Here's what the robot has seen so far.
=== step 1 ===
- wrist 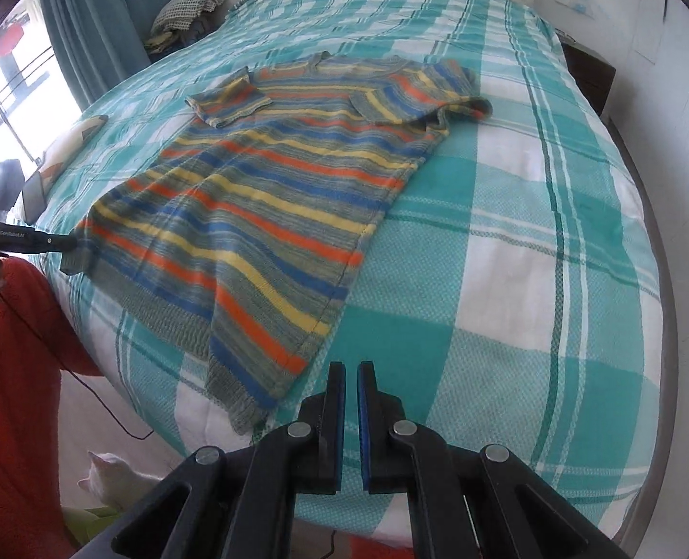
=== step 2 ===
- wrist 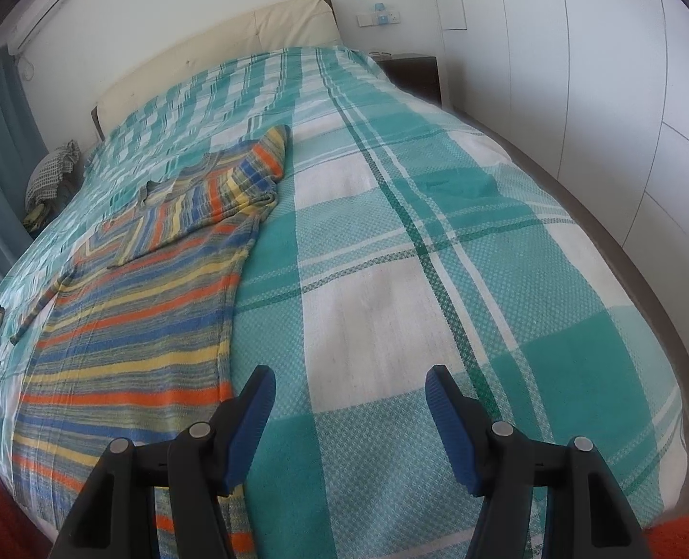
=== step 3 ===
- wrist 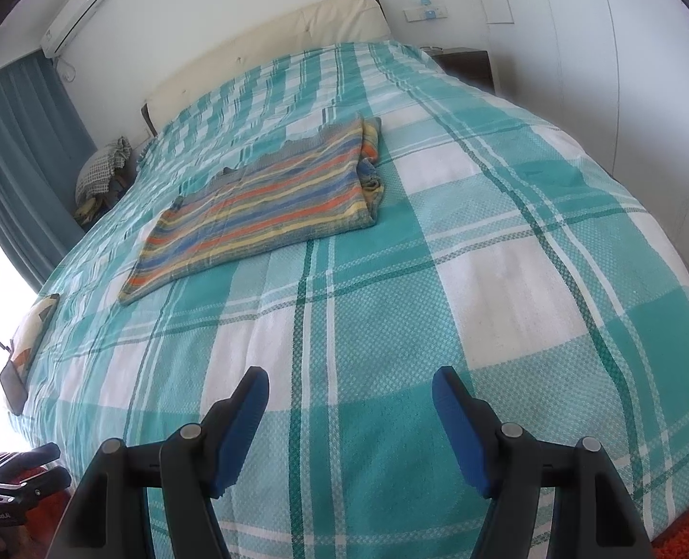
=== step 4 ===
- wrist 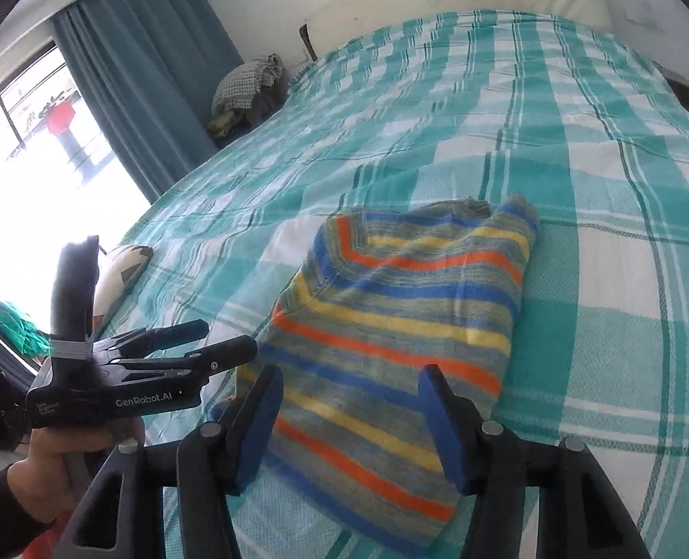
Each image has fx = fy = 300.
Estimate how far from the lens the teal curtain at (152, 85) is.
roughly 1.367 metres
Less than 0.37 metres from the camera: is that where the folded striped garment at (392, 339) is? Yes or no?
yes
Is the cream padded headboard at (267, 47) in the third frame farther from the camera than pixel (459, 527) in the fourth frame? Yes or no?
yes
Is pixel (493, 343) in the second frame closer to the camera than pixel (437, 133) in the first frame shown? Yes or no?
yes
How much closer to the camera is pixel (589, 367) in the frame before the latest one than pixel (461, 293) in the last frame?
0.080 metres
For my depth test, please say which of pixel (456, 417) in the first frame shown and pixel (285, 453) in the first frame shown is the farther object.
pixel (456, 417) in the first frame shown
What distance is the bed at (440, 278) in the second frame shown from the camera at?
roughly 0.164 metres
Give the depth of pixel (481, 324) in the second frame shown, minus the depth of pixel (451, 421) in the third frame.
0.052 metres
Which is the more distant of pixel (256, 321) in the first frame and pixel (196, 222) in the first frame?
pixel (196, 222) in the first frame
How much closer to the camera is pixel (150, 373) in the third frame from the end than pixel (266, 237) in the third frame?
0.108 metres
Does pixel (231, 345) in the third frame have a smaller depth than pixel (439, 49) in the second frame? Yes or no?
yes
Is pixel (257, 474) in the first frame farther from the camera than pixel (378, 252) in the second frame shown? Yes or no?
no
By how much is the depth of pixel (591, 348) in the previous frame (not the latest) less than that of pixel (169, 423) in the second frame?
0.027 metres
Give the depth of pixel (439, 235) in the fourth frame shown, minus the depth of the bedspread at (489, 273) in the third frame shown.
0.074 metres
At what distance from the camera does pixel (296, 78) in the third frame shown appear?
roughly 1.149 metres
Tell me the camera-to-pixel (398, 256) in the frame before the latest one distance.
roughly 0.206 metres
